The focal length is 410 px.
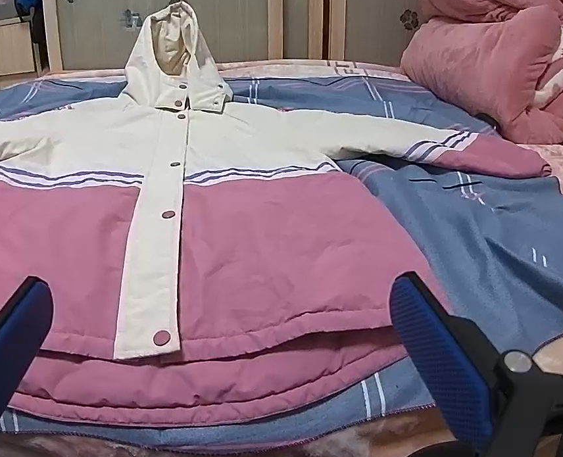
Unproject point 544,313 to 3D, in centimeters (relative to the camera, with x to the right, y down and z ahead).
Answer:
(28.7, 10.3, 36.9)

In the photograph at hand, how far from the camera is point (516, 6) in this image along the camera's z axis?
2.586 ft

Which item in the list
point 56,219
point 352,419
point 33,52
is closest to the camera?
point 352,419

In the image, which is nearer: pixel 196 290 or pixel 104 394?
pixel 104 394

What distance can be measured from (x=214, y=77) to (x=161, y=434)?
0.710 meters

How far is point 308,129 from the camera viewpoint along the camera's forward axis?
0.673m

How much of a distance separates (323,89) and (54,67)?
932 millimetres

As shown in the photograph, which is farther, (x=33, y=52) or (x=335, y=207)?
(x=33, y=52)

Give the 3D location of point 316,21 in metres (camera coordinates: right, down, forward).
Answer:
(0.137, -0.705, 1.270)

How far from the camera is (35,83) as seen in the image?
893 mm

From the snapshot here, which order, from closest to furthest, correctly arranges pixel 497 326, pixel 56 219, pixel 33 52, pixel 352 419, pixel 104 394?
pixel 104 394
pixel 352 419
pixel 497 326
pixel 56 219
pixel 33 52

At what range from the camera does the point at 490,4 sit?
2.688ft

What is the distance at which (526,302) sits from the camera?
1.234ft

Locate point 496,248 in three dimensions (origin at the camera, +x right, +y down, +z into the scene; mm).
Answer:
(248, 31, 422)

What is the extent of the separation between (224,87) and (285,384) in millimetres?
631

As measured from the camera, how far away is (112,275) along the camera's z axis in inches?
13.98

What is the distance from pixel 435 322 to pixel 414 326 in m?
0.012

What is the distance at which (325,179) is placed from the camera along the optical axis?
52.0cm

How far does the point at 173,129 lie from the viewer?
0.675 metres

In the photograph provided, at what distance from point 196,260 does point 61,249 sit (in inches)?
5.44

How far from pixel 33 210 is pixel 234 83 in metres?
0.673

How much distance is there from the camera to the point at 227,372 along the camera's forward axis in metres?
0.311

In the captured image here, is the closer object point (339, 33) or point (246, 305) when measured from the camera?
point (246, 305)
